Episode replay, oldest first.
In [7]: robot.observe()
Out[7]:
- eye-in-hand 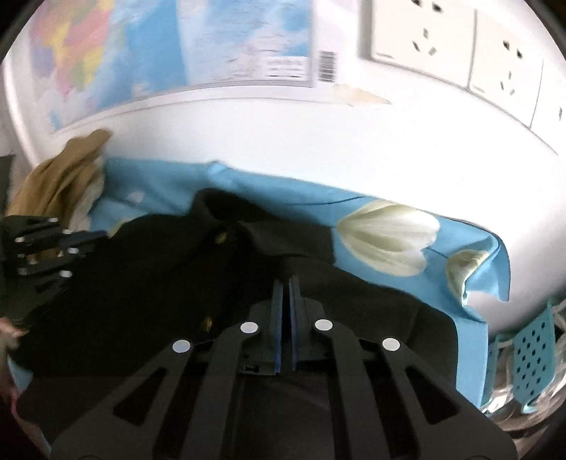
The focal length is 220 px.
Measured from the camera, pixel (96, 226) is 27.0 cm away.
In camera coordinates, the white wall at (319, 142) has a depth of 18.7 cm.
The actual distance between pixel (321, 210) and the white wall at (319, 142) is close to 7.1 cm.
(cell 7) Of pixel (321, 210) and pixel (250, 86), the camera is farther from pixel (321, 210).
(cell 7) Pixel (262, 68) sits 15.0 cm from the camera.
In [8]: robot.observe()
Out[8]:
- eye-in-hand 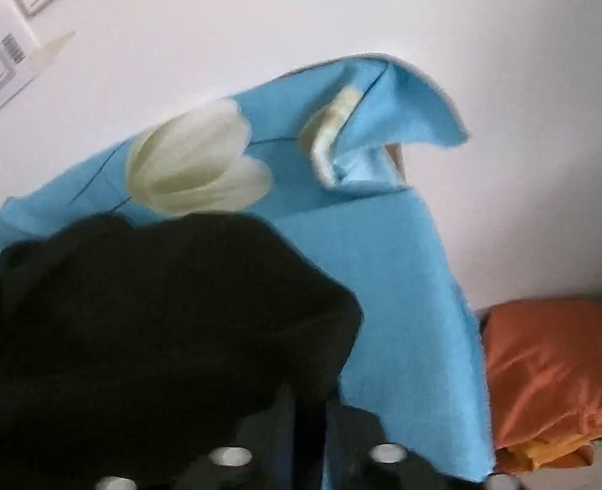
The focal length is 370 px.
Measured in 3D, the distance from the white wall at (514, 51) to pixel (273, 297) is 22.2 cm.
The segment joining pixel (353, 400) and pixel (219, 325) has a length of 6.2 cm.
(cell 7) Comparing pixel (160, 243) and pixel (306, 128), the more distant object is pixel (160, 243).
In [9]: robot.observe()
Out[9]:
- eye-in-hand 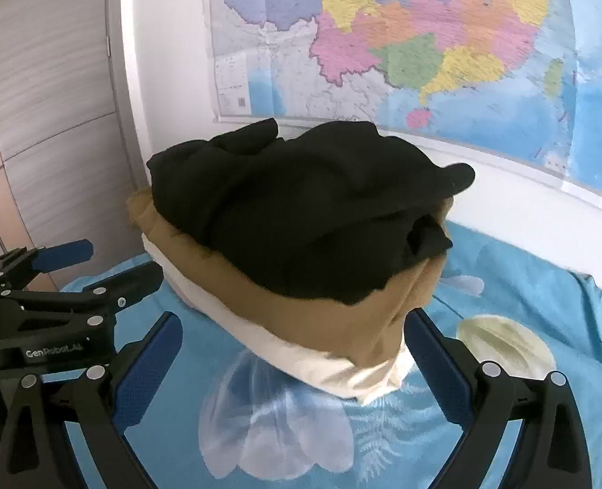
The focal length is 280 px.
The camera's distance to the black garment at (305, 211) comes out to 16.0 cm.
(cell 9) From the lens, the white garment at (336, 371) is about 17.9 cm away.
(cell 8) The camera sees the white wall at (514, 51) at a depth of 19.6 cm.
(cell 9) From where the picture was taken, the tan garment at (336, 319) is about 16.0 cm away.
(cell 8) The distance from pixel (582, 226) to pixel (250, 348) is 39.5 cm.
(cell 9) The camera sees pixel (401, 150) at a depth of 22.3 cm.
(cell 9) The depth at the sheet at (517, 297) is 23.8 cm.
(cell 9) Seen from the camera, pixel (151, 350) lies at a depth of 7.8 cm.
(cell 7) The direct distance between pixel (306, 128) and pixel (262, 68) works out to 6.9 cm.
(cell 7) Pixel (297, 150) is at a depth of 20.3 cm.
